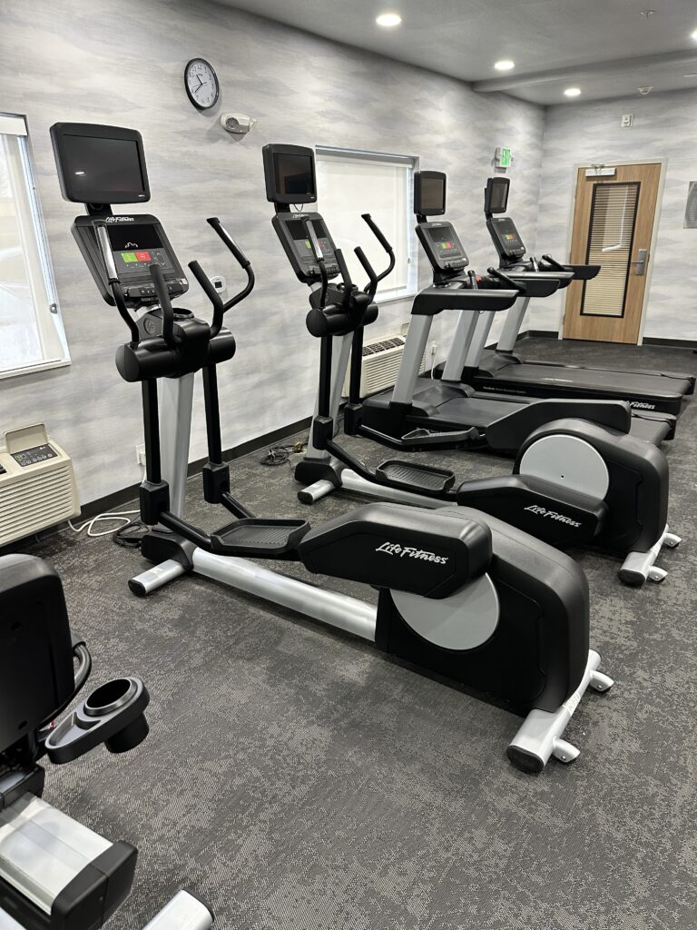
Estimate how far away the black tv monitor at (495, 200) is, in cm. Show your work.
Opposite edges: (496, 177), (491, 217)
Actual span ≈ 34.6 cm
Apparent span = √((496 - 491)² + (217 - 177)²) = 40 px
Focal length ≈ 640 px
Distance = focal length × actual span / apparent span = 640 × 34.6 / 40 = 553.6 cm
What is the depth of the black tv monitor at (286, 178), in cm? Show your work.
Opposite edges: (287, 144), (287, 205)
Actual span ≈ 32.0 cm
Apparent span = 205 - 144 = 61 px
Distance = focal length × actual span / apparent span = 640 × 32.0 / 61 = 335.7 cm
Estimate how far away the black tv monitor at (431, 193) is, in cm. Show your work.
Opposite edges: (424, 170), (424, 221)
Actual span ≈ 34.9 cm
Apparent span = 221 - 170 = 51 px
Distance = focal length × actual span / apparent span = 640 × 34.9 / 51 = 438.0 cm
